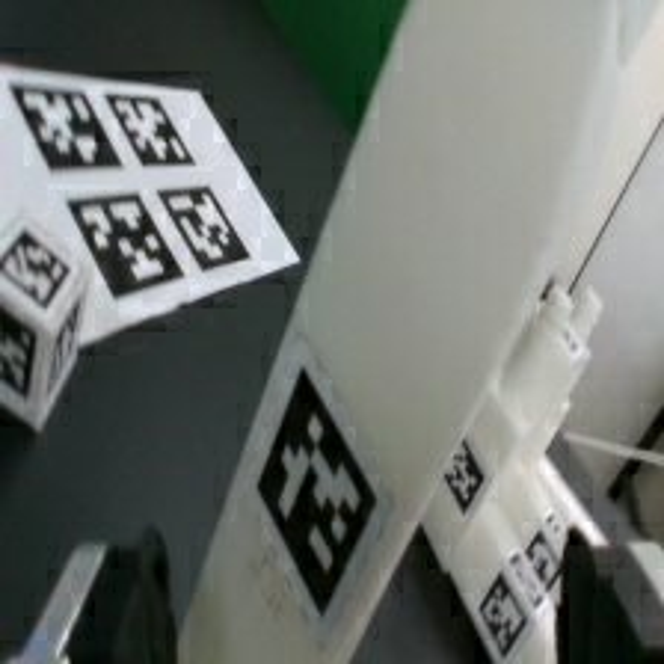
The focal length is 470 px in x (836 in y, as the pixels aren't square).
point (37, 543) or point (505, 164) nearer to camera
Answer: point (505, 164)
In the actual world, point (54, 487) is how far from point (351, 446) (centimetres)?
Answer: 15.1
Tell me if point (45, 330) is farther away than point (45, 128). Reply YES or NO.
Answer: NO
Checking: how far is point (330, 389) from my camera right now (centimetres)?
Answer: 8.5
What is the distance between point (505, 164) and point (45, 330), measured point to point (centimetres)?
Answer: 17.3
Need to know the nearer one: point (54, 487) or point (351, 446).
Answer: point (351, 446)
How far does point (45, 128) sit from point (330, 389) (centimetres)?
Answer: 26.5
